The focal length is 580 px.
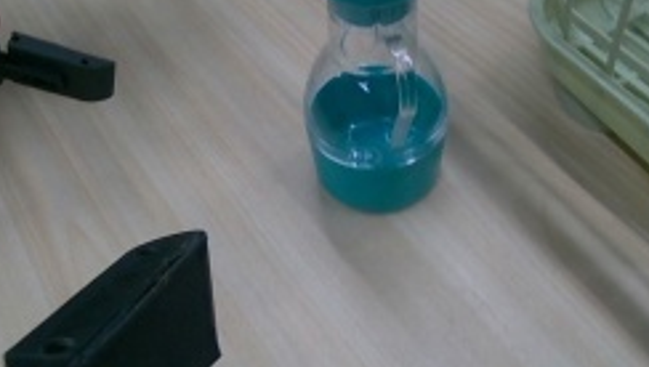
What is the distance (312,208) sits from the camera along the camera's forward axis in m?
0.283

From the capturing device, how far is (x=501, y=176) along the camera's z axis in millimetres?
283

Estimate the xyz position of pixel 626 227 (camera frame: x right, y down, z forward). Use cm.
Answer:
(14.3, 2.1, 25.9)

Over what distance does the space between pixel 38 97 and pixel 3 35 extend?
62mm

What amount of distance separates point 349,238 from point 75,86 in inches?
5.36

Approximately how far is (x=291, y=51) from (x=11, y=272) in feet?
0.605

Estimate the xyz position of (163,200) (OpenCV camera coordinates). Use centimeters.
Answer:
(-7.8, 0.9, 29.5)

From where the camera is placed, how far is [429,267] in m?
0.258

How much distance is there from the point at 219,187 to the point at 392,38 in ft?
0.417

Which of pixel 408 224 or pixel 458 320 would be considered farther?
pixel 408 224

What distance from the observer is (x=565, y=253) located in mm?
254

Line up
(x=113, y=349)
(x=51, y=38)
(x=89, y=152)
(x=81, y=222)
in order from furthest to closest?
(x=51, y=38) → (x=89, y=152) → (x=81, y=222) → (x=113, y=349)

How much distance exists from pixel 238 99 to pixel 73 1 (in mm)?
144

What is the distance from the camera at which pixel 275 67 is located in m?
0.342

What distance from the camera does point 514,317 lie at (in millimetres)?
239

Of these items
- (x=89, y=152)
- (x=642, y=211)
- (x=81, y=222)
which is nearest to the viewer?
(x=642, y=211)

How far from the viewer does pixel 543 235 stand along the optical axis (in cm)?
26.1

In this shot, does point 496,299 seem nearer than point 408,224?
Yes

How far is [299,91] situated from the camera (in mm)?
330

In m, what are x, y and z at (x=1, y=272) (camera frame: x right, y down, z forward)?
(-0.146, 0.041, 0.279)

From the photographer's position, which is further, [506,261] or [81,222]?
[81,222]

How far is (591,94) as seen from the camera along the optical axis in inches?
10.51

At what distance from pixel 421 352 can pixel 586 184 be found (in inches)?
4.74
